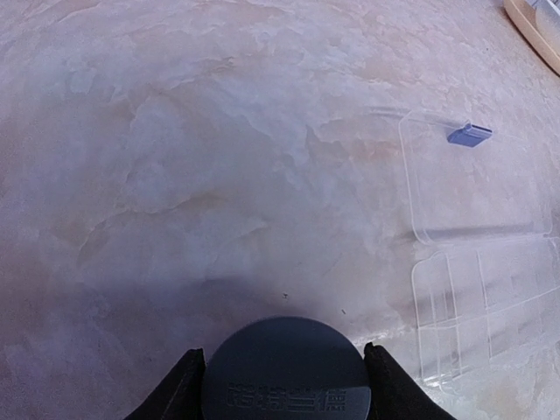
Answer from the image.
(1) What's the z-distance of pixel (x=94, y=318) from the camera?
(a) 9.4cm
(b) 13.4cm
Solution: a
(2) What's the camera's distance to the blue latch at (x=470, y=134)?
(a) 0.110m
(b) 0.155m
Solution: b
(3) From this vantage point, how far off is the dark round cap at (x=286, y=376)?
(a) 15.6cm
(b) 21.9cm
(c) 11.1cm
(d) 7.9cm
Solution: d
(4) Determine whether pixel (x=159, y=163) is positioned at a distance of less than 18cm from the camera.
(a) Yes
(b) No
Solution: a
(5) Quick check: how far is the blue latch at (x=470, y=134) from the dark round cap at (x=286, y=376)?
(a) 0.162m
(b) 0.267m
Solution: a
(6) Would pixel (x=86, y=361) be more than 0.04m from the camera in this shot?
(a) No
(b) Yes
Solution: b
